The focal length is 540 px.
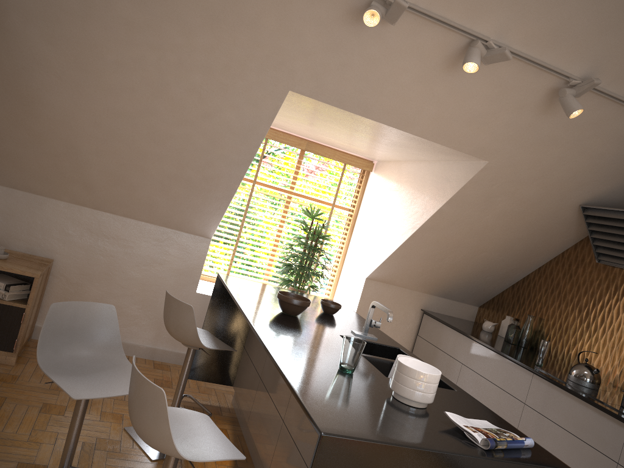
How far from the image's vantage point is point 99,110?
3.37 meters

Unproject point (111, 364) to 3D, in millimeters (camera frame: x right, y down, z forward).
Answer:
(-904, 689, 2431)

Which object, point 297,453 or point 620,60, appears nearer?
point 297,453

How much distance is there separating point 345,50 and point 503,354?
2.48m

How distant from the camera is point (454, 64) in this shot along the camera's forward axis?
3025 millimetres

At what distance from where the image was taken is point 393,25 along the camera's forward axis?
8.94ft

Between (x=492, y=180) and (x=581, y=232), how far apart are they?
3.47ft

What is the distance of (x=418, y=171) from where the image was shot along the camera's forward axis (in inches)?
179

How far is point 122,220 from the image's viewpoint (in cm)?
427

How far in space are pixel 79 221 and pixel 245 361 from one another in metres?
1.68

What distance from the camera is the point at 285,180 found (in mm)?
5329

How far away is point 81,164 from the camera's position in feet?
12.4

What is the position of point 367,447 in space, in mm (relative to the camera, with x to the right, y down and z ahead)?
(170, 730, 1666)

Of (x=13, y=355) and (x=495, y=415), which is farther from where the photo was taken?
(x=13, y=355)

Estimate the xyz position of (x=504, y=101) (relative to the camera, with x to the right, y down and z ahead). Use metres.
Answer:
(1.15, -0.65, 3.23)

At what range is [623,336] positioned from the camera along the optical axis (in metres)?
3.78

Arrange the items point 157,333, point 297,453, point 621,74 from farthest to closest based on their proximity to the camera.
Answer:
point 157,333 → point 621,74 → point 297,453

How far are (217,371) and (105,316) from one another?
1663mm

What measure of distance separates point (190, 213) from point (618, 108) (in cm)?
302

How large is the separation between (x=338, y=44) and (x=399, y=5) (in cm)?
45

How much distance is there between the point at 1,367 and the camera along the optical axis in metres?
3.51

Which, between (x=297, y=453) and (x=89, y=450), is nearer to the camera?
(x=297, y=453)

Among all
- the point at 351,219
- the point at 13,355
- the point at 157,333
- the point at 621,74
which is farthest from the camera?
the point at 351,219
